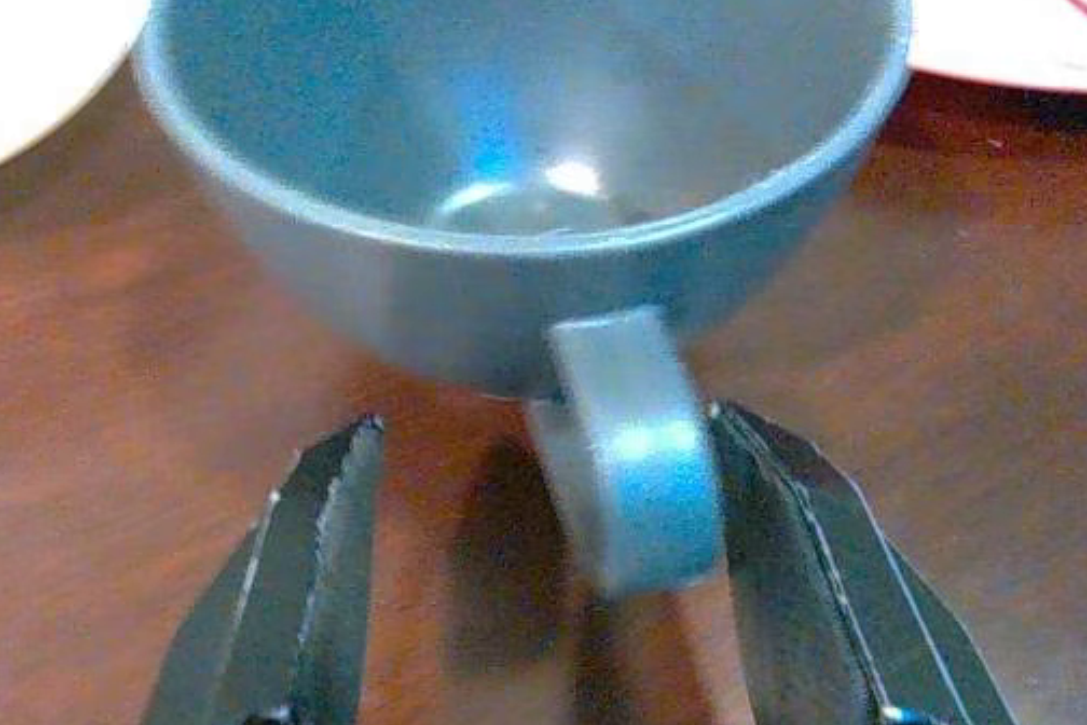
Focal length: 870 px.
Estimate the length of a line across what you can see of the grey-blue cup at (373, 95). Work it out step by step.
Actual size: about 9.0 cm
Endpoints: (152, 7), (781, 258)
Size in the image = sqrt((781 - 152)^2 + (258 - 7)^2) = 677 px
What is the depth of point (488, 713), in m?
0.124
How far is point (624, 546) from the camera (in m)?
0.088
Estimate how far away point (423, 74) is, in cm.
16.4
